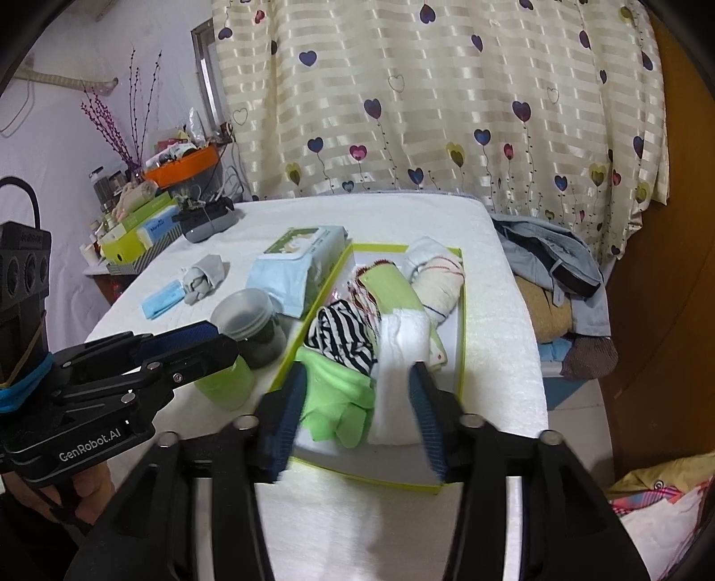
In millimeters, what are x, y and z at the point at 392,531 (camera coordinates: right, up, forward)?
(26, -166, 144)

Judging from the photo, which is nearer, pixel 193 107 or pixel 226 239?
pixel 226 239

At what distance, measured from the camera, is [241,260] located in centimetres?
46.6

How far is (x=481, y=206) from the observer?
0.50m

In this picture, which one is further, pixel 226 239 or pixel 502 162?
pixel 502 162

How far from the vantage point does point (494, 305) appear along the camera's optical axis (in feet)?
0.97

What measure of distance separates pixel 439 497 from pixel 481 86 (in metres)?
0.80

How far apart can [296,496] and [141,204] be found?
922 mm

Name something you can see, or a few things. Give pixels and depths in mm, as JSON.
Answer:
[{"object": "box", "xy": [460, 357], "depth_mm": 227}, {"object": "light green cloth", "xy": [333, 402], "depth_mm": 209}]

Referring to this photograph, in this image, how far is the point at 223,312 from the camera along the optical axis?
0.886 ft

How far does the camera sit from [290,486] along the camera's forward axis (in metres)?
0.18

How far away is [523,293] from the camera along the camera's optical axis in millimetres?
542

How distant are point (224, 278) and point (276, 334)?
0.704ft

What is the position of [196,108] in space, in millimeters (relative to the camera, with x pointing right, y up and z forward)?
(-594, 715, 715)

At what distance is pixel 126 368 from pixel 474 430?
189 mm

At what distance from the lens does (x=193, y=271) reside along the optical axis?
378mm

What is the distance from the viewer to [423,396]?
94 mm

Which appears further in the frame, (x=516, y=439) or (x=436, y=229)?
(x=436, y=229)
